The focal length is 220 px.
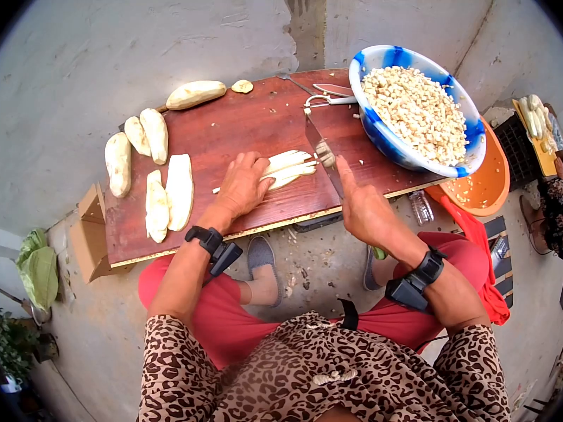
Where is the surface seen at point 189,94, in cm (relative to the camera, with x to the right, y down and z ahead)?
(-23.5, -30.0, 46.0)

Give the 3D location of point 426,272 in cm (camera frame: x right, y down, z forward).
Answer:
(19.4, 8.1, 23.5)

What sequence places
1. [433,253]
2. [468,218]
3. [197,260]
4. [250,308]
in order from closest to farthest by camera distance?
[433,253] < [197,260] < [468,218] < [250,308]

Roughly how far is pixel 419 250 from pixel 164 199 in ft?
1.604

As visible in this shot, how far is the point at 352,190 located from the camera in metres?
0.292

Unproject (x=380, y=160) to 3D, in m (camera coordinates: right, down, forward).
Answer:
(0.229, -0.120, 0.457)

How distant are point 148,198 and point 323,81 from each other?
0.544m

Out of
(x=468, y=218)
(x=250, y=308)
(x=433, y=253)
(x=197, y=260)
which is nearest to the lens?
(x=433, y=253)

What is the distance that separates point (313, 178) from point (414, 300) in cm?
31.1

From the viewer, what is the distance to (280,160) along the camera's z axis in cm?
45.1

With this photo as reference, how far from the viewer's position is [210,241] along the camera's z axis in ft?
1.078

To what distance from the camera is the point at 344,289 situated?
0.668m

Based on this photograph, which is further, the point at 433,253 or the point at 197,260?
the point at 197,260

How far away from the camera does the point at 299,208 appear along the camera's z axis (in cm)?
44.4

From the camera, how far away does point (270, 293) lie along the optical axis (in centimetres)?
58.3

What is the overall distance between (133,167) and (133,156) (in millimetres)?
35

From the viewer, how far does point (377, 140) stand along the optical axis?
0.421 meters

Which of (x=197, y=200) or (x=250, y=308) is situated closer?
(x=197, y=200)

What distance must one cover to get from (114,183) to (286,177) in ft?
1.436

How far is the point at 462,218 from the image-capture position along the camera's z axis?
432 mm

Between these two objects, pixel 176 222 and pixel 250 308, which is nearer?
pixel 176 222

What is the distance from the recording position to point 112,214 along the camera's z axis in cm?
47.3

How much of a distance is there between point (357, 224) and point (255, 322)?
28.6 cm
